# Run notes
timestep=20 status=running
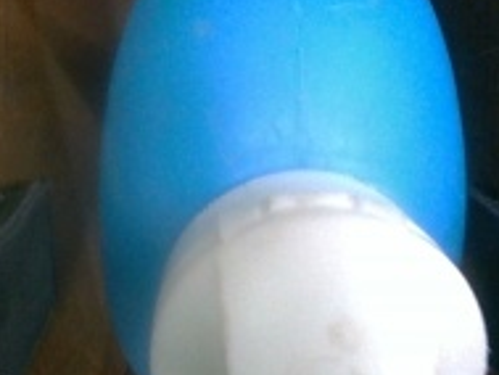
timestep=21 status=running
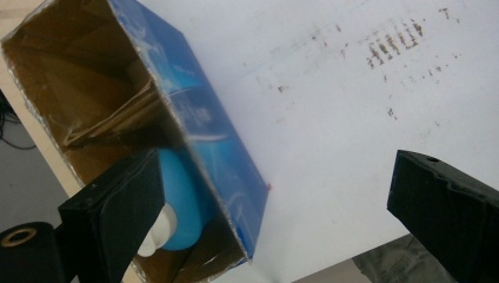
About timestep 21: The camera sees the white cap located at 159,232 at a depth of 0.169 metres.
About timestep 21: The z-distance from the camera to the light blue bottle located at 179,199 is 0.192 metres.
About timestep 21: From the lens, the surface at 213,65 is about 0.344 metres away.
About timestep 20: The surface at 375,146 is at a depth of 0.075 metres.
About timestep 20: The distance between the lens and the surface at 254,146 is 0.071 metres.
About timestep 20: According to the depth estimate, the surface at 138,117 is 0.076 metres from the camera.
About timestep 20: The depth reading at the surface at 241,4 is 0.077 metres.
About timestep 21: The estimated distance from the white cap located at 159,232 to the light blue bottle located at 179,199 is 0.029 metres.
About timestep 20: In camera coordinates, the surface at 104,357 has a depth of 0.149 metres.
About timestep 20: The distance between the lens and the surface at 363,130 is 0.075 metres.
